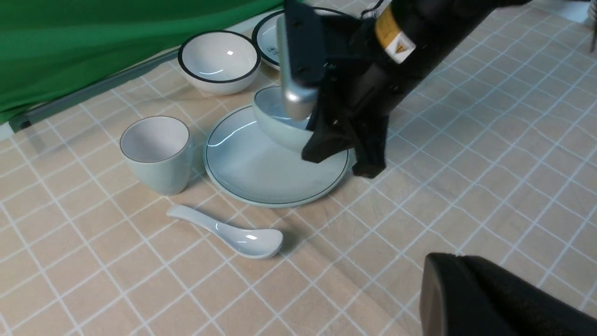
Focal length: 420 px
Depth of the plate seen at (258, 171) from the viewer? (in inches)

approximately 20.1 inches

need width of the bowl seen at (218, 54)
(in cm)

approximately 10.9 centimetres

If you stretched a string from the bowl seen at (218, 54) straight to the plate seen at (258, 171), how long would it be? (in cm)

approximately 21.2 centimetres

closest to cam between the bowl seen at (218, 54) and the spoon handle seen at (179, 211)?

the spoon handle

